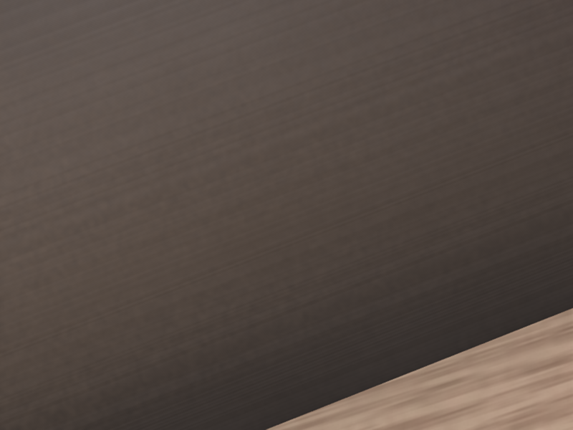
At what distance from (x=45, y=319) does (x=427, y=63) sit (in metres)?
0.12

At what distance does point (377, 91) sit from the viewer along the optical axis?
199mm

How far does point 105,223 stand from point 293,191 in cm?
4.9

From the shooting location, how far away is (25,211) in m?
0.19

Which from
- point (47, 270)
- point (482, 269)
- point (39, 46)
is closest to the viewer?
point (39, 46)

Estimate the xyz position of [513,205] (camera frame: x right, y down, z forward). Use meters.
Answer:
(0.066, -0.003, 0.232)

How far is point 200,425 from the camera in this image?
25.1cm

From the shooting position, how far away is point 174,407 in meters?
0.24

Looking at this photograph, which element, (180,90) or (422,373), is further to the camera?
(422,373)

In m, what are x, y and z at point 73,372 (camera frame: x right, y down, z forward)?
(-0.060, 0.045, 0.225)

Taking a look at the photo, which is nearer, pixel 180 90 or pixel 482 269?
pixel 180 90

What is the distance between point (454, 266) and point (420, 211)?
1.03 inches

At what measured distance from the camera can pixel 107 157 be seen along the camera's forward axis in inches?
7.48

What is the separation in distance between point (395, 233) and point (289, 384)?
6.2cm

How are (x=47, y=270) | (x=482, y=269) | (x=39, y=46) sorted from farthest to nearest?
(x=482, y=269), (x=47, y=270), (x=39, y=46)

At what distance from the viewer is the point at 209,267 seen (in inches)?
8.52

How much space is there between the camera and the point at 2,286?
203mm

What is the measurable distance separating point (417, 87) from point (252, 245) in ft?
0.20

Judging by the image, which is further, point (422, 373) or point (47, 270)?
point (422, 373)

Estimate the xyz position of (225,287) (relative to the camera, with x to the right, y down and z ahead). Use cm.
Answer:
(-1.7, 2.0, 22.2)

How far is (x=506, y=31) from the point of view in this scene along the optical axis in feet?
0.65

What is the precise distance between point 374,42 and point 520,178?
0.216ft

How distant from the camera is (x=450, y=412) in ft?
0.81
